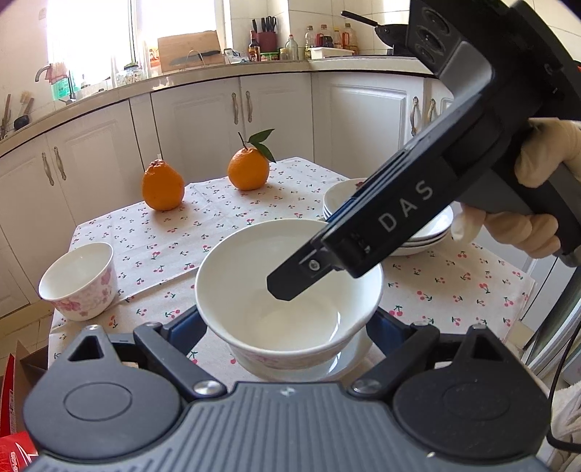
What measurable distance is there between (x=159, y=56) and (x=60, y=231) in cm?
101.9

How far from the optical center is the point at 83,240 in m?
0.396

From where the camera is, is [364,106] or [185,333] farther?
[364,106]

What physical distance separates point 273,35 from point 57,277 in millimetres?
1660

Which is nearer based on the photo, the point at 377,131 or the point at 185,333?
the point at 185,333

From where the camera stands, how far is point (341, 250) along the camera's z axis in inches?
3.44

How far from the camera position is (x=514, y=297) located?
0.236 meters

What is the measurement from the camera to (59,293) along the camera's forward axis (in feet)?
0.773

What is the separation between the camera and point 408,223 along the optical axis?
0.255 ft

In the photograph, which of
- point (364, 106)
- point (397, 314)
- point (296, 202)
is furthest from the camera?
point (364, 106)

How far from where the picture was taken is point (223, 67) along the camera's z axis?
0.895 meters

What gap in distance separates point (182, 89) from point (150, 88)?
14.4 centimetres

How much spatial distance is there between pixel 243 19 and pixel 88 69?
97.2cm

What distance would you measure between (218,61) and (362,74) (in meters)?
0.837

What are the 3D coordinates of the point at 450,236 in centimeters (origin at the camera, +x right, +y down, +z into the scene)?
(24.1, -1.0, 34.8)

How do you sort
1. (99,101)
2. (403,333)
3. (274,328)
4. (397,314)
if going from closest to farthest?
1. (403,333)
2. (274,328)
3. (397,314)
4. (99,101)

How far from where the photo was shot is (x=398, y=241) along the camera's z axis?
0.265 ft

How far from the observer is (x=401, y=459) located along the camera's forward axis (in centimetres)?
3.6

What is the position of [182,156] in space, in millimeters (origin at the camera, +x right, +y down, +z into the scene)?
(-442, -367, 1041)

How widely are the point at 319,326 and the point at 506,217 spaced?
0.415 ft

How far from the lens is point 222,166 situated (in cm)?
116.1

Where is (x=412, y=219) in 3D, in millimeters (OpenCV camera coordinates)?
(39, -8, 77)

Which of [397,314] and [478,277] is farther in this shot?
[478,277]
